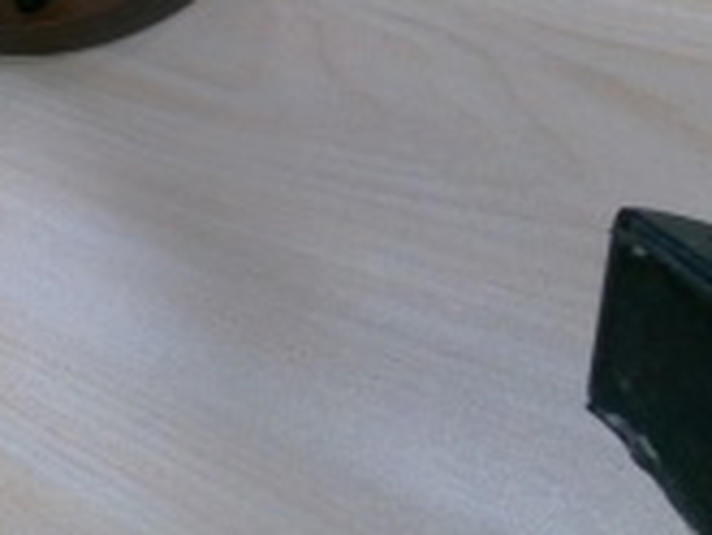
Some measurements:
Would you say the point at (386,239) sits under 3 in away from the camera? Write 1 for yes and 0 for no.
0

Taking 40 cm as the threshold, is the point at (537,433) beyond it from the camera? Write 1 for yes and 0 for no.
0

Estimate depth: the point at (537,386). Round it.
About 17 cm

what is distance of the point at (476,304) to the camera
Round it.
About 18 cm

